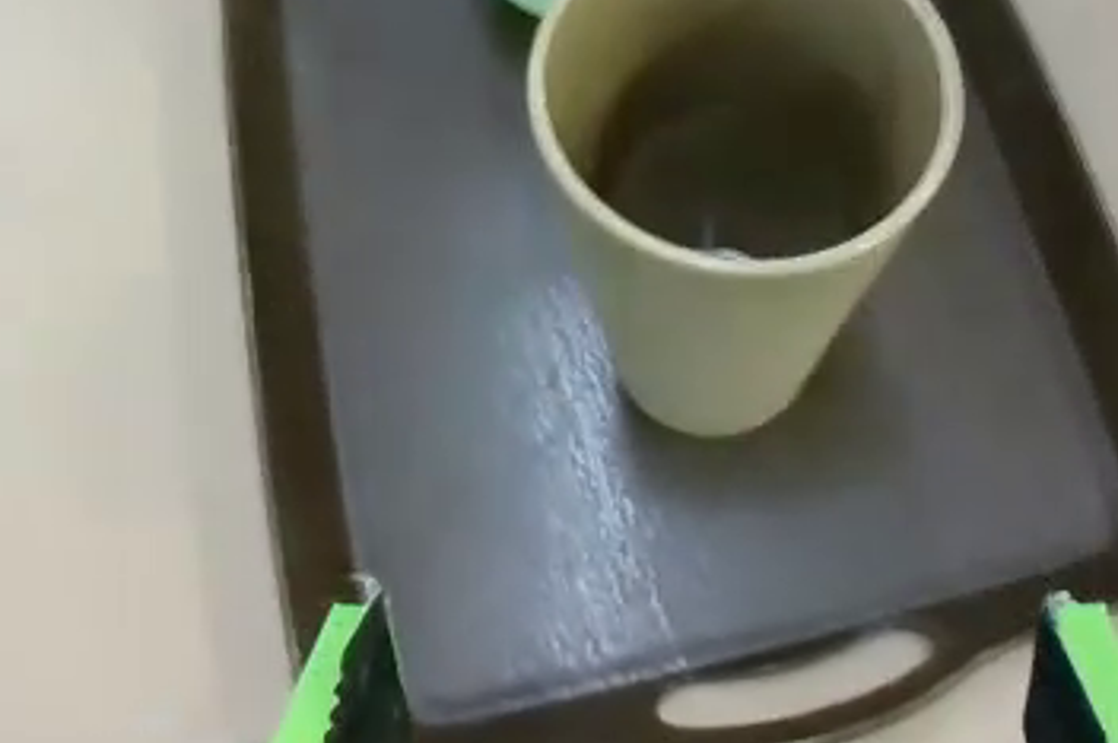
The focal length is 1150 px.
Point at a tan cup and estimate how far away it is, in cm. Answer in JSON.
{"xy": [719, 334], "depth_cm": 24.8}
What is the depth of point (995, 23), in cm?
40.5
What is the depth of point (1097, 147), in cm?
40.8
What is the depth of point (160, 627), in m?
0.338
